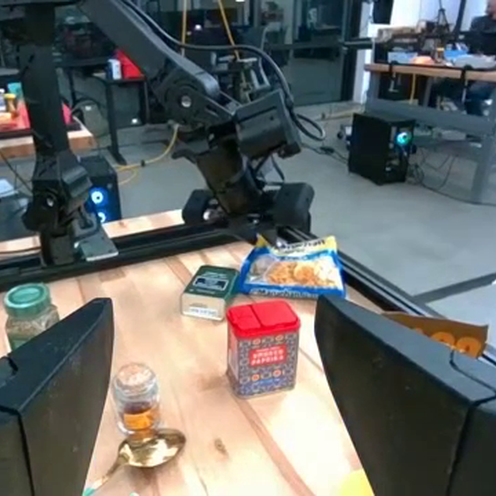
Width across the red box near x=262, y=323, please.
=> Approximately 6.7 centimeters.
